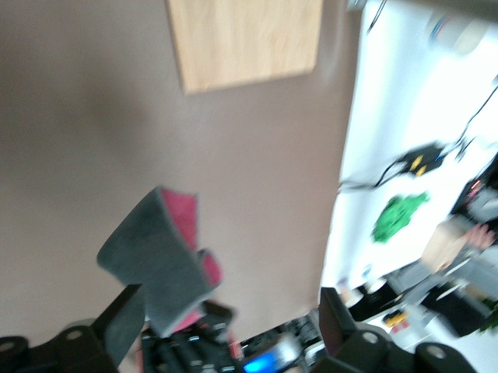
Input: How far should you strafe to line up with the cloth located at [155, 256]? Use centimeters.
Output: left 7.5 cm
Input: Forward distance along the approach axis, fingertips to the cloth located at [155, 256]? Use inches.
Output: 4.0 in
